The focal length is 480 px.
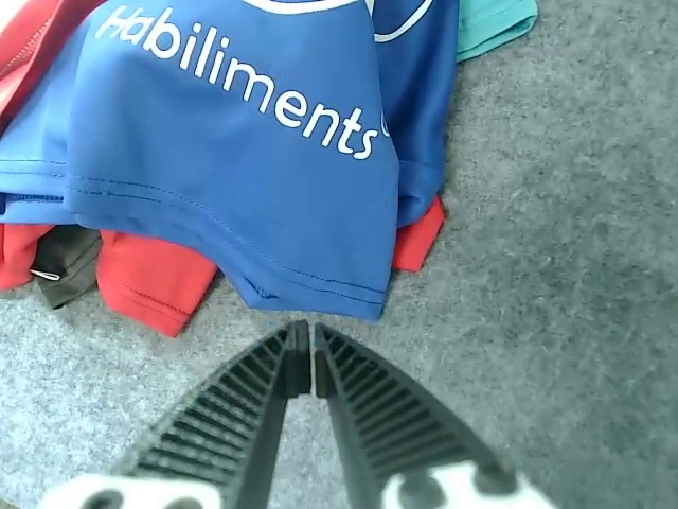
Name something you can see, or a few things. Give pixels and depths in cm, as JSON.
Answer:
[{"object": "blue shirt", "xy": [234, 159], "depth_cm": 20.4}]

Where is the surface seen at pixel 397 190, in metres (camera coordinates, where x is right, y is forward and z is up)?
(0.028, 0.219, 0.030)

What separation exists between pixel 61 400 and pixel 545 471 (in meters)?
0.280

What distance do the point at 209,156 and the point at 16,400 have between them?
0.214 m

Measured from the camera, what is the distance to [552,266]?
0.858 ft

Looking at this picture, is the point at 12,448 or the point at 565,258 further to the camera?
the point at 12,448

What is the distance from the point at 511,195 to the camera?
0.268 metres

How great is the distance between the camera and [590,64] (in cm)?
27.1

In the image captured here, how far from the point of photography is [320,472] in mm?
266

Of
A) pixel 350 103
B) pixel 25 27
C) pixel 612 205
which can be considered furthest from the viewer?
pixel 612 205

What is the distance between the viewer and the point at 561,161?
0.267 meters

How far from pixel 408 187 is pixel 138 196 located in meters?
0.128

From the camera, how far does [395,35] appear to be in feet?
0.726

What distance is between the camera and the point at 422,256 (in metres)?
0.261

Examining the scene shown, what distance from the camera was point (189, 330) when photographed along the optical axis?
0.286 meters

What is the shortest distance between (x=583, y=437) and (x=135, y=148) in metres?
0.261

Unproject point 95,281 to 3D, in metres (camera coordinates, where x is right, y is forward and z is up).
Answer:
(-0.142, 0.283, -0.015)

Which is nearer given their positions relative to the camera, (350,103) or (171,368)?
(350,103)
